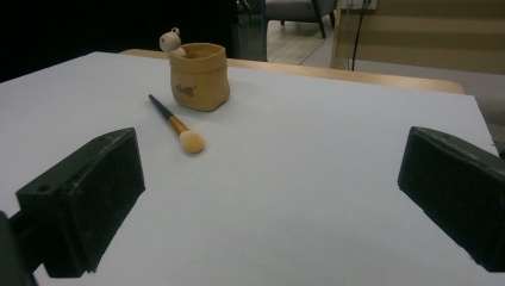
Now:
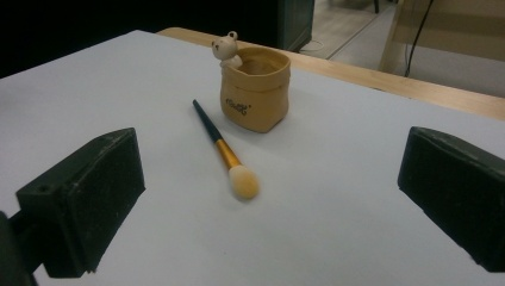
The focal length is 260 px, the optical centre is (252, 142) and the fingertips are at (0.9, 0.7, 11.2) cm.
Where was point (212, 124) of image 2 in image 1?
[166, 109]
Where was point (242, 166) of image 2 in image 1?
[190, 131]
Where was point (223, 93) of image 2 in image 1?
[173, 82]
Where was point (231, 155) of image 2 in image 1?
[181, 125]
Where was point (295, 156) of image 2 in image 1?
[237, 124]
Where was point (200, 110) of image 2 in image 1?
[156, 101]
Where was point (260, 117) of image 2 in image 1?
[204, 96]
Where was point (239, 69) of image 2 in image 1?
[183, 57]
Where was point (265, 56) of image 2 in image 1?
[205, 50]
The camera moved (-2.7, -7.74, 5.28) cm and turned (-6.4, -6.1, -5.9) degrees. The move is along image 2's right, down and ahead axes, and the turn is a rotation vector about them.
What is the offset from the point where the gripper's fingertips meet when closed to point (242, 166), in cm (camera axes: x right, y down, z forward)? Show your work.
In image 1: (190, 131)
Lens distortion: small
Without the rotation = (190, 131) rotated by (6.4, 6.1, 5.9) degrees = (221, 97)
Parallax in y = 97 − 166 = -69 px
Pixels from centre = 97 − 142 = -45 px
Depth = (focal length × move down − pixels from centre × move ahead) / parallax = (260 × (-7.74) − (-45) × 5.28) / (-69) = (-2012.4 − (-237.6)) / (-69) = -1774.8 / (-69) = 25.7 cm
Right of the camera = (x − centre x) × depth / focal length = (242 − 252) × 25.7 / 260 = -1.0 cm
Down from the camera = (y − centre y) × depth / focal length = (166 − 142) × 25.7 / 260 = 2.4 cm
From the fingertips = (right, down, depth) − fingertips = (-1.0, 2.4, 25.7) − (0.9, 0.7, 11.2) = (-1.9, 1.7, 14.5) cm
Would the fingertips close on that exact spot? no
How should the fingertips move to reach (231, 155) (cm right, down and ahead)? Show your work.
In image 1: (181, 125)
Lens distortion: small
Without the rotation = (181, 125) rotated by (6.4, 6.1, 5.9) degrees = (213, 90)
Parallax in y = 90 − 155 = -65 px
Pixels from centre = 90 − 142 = -52 px
Depth = (focal length × move down − pixels from centre × move ahead) / parallax = (260 × (-7.74) − (-52) × 5.28) / (-65) = (-2012.4 − (-274.56)) / (-65) = -1737.84 / (-65) = 26.7 cm
Right of the camera = (x − centre x) × depth / focal length = (231 − 252) × 26.7 / 260 = -2.2 cm
Down from the camera = (y − centre y) × depth / focal length = (155 − 142) × 26.7 / 260 = 1.3 cm
From the fingertips = (right, down, depth) − fingertips = (-2.2, 1.3, 26.7) − (0.9, 0.7, 11.2) = (-3.1, 0.6, 15.5) cm
Would the fingertips close on that exact spot? no
